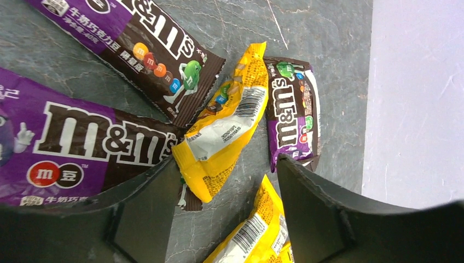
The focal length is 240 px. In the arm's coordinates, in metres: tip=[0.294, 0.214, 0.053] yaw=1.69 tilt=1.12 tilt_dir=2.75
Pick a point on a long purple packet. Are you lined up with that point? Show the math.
Long purple packet: at (77, 145)
Where the gripper would land if it went straight down: (228, 158)
Error right in the picture ≈ -0.077 m
Error up in the picture ≈ 0.010 m
Picture right, in the arm's axes = (cos(yaw), sin(yaw)) = (cos(1.69), sin(1.69)) = (-0.119, 0.993)
Picture up, in the arm's axes = (-sin(yaw), cos(yaw)) = (-0.993, -0.119)
Move = error right × picture right + error up × picture up = -0.077 × (-0.119, 0.993) + 0.010 × (-0.993, -0.119) = (-0.001, -0.078) m
Goal = tip + move = (0.294, 0.214) + (-0.001, -0.078) = (0.293, 0.136) m
Distance to move = √((-0.001)² + (-0.078)²) = 0.078 m
Lined up (within 0.02 m)? 0.078 ≥ 0.02, so no
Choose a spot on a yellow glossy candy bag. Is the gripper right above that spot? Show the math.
Yellow glossy candy bag: at (207, 153)
Where the gripper would land if it went straight down: (228, 158)
Error right in the picture ≈ -0.015 m
Error up in the picture ≈ 0.004 m
Picture right, in the arm's axes = (cos(yaw), sin(yaw)) = (cos(1.69), sin(1.69)) = (-0.119, 0.993)
Picture up, in the arm's axes = (-sin(yaw), cos(yaw)) = (-0.993, -0.119)
Move = error right × picture right + error up × picture up = -0.015 × (-0.119, 0.993) + 0.004 × (-0.993, -0.119) = (-0.002, -0.015) m
Goal = tip + move = (0.294, 0.214) + (-0.002, -0.015) = (0.292, 0.199) m
Distance to move = √((-0.002)² + (-0.015)²) = 0.015 m
Lined up (within 0.02 m)? 0.015 < 0.02, so yes
